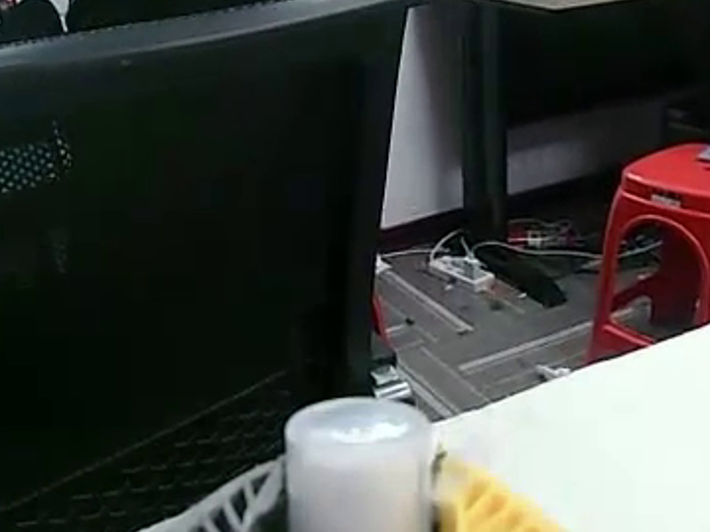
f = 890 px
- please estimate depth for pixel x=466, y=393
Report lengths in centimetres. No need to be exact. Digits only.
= 162
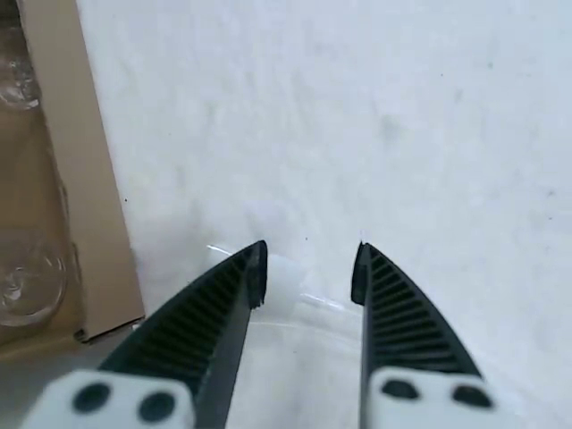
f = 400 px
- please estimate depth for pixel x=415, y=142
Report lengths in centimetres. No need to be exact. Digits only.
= 19
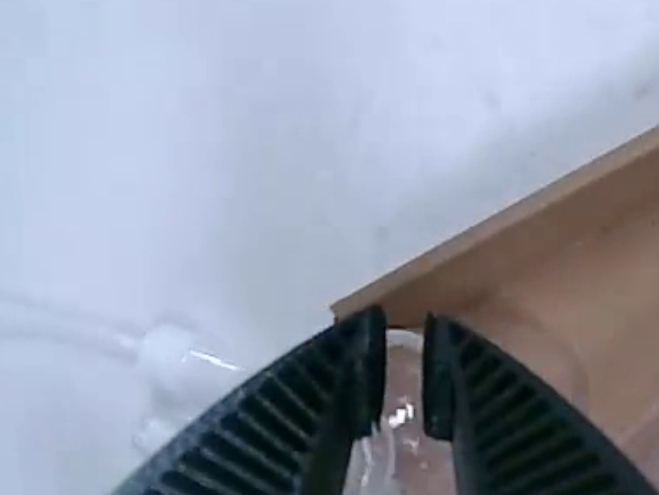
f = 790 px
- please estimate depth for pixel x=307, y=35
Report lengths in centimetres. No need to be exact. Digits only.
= 32
